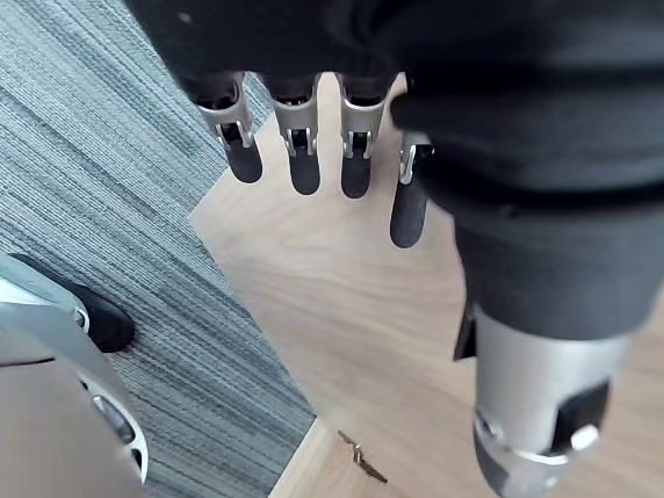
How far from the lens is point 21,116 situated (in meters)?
0.50

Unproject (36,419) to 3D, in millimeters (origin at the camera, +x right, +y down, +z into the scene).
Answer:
(-134, 78, 164)

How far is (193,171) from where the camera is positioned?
59.3 cm

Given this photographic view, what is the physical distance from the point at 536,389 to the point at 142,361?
60.2 cm

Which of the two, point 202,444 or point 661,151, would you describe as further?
point 202,444

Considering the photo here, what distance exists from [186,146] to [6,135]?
0.732 ft

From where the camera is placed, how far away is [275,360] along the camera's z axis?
2.083 feet

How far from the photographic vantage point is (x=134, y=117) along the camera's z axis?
56.0cm

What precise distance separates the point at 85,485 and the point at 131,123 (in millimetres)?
532

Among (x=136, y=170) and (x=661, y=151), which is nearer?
(x=661, y=151)

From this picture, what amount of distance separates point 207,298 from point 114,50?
40.5 cm

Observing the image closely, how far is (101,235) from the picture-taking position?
53.1cm

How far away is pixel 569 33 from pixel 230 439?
684 millimetres

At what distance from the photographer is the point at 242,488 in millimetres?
598

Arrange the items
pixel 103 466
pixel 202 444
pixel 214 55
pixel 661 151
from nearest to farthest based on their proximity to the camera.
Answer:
1. pixel 661 151
2. pixel 214 55
3. pixel 103 466
4. pixel 202 444

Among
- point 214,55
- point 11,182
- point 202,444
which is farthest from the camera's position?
point 202,444

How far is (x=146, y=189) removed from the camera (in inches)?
22.08

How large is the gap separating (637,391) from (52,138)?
663 mm

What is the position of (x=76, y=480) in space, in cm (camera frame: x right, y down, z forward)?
(-11.5, 10.4, 16.1)

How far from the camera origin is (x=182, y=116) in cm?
59.1

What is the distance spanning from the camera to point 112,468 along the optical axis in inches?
7.07

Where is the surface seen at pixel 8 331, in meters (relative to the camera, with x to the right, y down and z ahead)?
(-0.185, 0.047, 0.208)

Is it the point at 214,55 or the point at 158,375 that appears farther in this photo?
the point at 158,375
